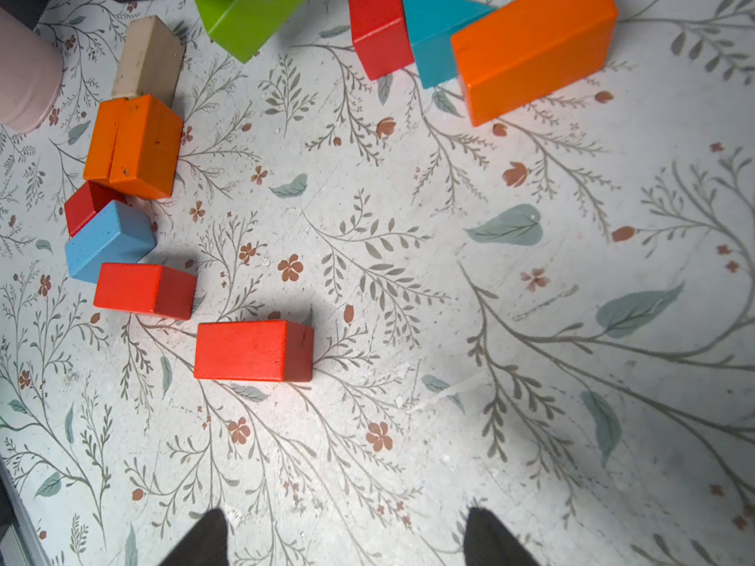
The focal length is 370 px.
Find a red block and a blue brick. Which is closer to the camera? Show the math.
Red block: at (240, 350), depth ≈ 19.4 cm
Blue brick: at (115, 238), depth ≈ 25.2 cm
Compare the depths: 19.4 < 25.2
Closer to the camera: red block
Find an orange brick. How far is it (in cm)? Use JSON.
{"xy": [152, 125], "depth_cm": 26.0}
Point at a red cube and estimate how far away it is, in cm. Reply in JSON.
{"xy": [93, 197], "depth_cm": 26.8}
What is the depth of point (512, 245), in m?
0.17
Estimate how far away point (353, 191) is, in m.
0.21
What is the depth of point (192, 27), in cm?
29.7
